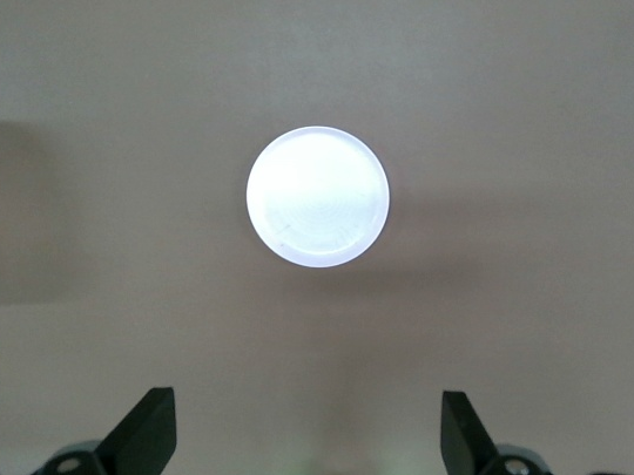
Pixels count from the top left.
### Which one is more in the foreground, the spot at (281, 285) or the spot at (254, 9)?
the spot at (254, 9)

### Depth reading at the spot at (454, 140) in centimetres? A rough figure will do.
57 cm

### Can you tell how far the spot at (96, 96) is from the camera in centimetres? A rough figure will do.
60 cm

### Compute the depth of the spot at (261, 26) in camera coordinates. I need it in centimetres. A rough figure will do.
56 cm

### Check whether the distance from the camera to the spot at (467, 68) exceeds 30 cm. Reply YES or NO.
YES

